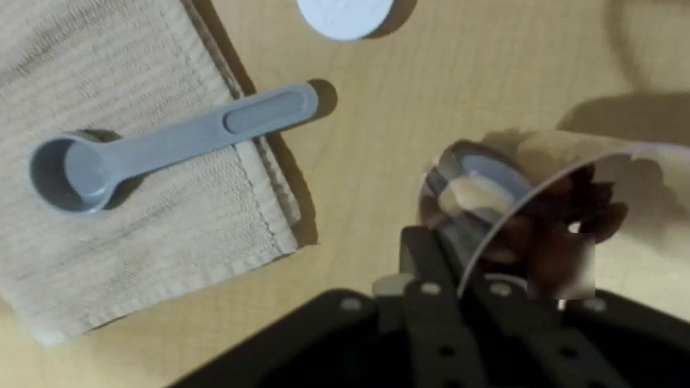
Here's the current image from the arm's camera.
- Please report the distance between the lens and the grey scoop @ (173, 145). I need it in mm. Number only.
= 279
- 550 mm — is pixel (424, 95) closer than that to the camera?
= yes
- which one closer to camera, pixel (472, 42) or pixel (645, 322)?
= pixel (645, 322)
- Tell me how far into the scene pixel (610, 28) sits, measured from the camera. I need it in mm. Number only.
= 265
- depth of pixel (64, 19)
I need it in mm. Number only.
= 268
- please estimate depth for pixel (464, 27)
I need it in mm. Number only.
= 272
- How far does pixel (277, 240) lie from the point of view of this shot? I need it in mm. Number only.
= 299
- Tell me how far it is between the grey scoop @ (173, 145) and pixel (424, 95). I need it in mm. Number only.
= 125
